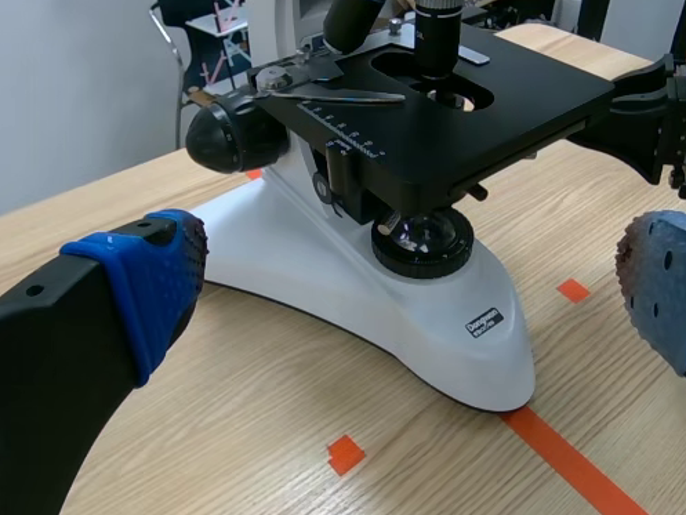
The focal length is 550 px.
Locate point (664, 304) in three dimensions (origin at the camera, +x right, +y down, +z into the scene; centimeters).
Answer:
(6.0, 0.9, 9.8)

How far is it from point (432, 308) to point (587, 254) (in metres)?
0.190

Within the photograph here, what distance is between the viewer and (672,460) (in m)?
0.308

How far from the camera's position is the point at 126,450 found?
1.105 ft

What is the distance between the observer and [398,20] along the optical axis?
1.038 feet

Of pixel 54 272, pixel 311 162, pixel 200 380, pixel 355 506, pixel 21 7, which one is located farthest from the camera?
pixel 21 7

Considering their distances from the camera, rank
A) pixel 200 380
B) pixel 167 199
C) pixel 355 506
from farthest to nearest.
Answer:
pixel 167 199 > pixel 200 380 > pixel 355 506

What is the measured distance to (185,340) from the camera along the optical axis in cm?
39.5

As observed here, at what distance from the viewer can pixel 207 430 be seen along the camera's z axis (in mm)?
343

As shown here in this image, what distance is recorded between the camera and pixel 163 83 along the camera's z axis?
4.661 feet

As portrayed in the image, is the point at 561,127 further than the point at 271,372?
No

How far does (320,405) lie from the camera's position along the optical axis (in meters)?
0.351

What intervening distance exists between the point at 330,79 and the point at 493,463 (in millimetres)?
234

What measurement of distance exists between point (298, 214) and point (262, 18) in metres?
0.136

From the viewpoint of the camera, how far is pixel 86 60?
4.147 ft

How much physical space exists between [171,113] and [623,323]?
1.363 metres

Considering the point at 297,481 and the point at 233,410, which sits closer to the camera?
the point at 297,481

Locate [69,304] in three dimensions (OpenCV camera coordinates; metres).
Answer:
(-0.040, 0.007, 0.081)

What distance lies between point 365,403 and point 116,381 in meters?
0.270

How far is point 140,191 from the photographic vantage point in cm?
53.3

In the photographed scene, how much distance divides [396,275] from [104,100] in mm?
1250

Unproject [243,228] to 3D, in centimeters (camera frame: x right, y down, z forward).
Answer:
(-7.1, -2.1, 39.6)

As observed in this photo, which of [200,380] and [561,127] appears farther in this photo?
[200,380]
